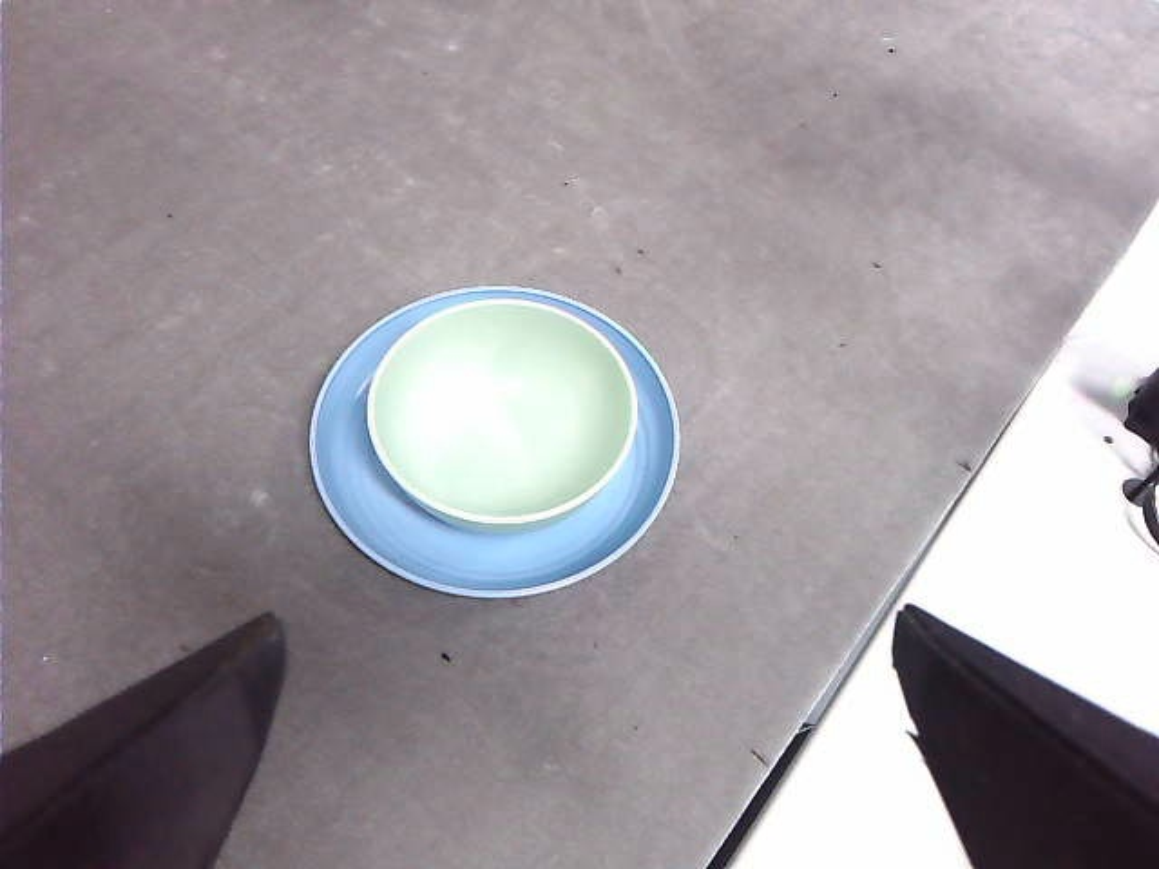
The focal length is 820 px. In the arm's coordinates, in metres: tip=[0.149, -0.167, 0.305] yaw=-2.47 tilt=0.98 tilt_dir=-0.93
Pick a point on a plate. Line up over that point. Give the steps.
Plate: at (647, 487)
Where the gripper would land: below the image
Gap right in the image ≈ 0.041 m
Gap up in the image ≈ 0.193 m
Image right, in the arm's axes = (cos(yaw), sin(yaw)) = (cos(-2.47), sin(-2.47)) = (-0.783, -0.622)
Image up, in the arm's axes = (-sin(yaw), cos(yaw)) = (0.622, -0.783)
Move = gap right × image right + gap up × image up = 0.041 × (-0.783, -0.622) + 0.193 × (0.622, -0.783) = (0.088, -0.177) m
Goal = tip + move = (0.149, -0.167) + (0.088, -0.177) = (0.237, -0.344) m
Distance to move = √(0.088² + (-0.177)²) = 0.198 m
Lined up already (within 0.02 m)? 0.198 ≥ 0.02, so no
